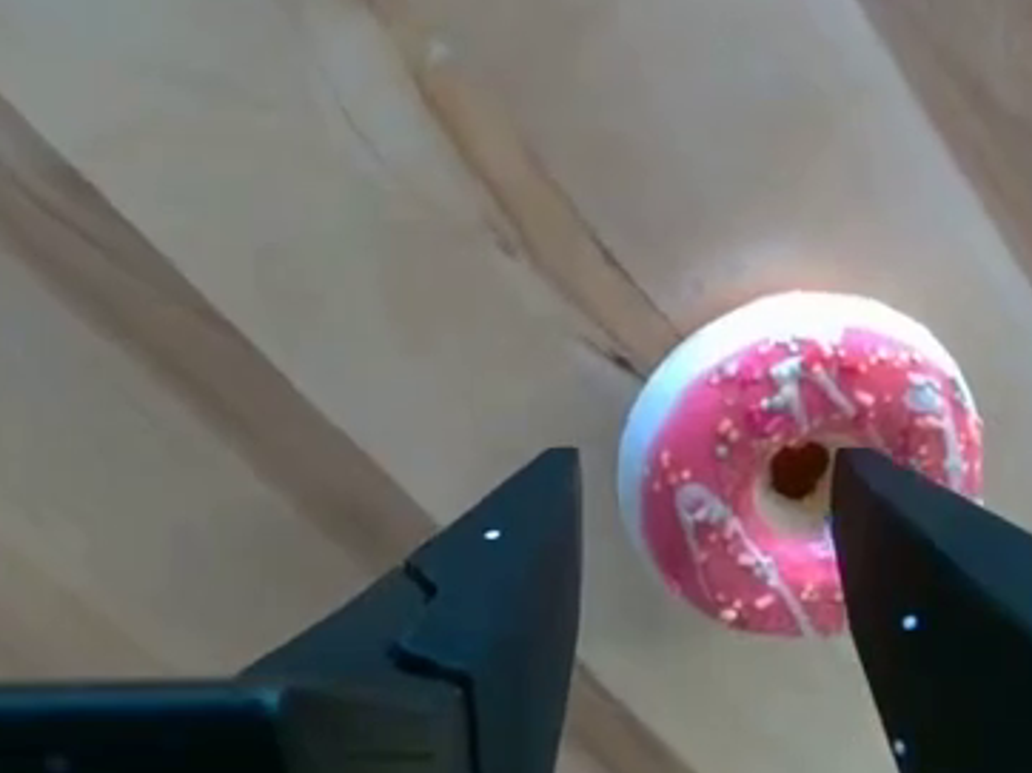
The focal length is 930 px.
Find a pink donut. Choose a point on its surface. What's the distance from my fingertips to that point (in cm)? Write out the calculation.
Where the fingertips would meet: at (724, 483), depth ~ 10.9 cm
Pink donut: at (805, 369), depth ~ 11.2 cm
Ahead = object depth - fingertip depth = 11.2 - 10.9 = 0.3 cm
Right of the fingertips ~ 1.0 cm
Down from the fingertips ~ -1.3 cm
Total distance = sqrt(ahead**2 + right**2 + down**2) = sqrt(0.3**2 + 1.0**2 + (-1.3)**2) = 1.7 cm
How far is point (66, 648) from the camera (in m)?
0.13
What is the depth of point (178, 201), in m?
0.11
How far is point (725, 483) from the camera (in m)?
0.12
